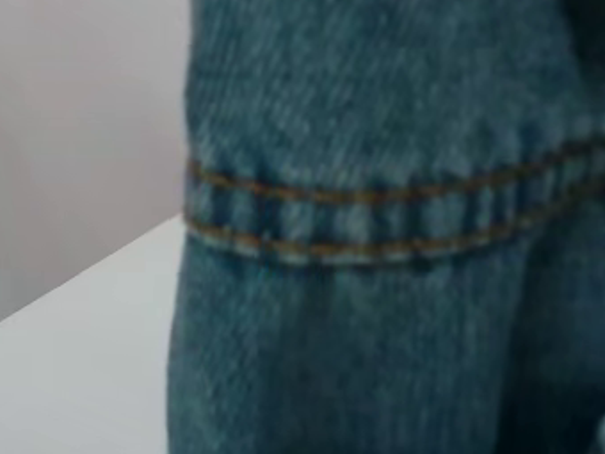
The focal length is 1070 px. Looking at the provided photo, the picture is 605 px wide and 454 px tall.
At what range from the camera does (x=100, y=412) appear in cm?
59.2

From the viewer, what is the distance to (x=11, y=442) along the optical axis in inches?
23.42

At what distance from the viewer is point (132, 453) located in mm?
543

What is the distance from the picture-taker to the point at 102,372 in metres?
0.634

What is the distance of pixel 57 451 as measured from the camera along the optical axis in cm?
57.0

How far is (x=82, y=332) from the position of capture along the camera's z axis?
696mm

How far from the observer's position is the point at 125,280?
74.9 centimetres

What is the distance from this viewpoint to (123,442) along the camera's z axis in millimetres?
555
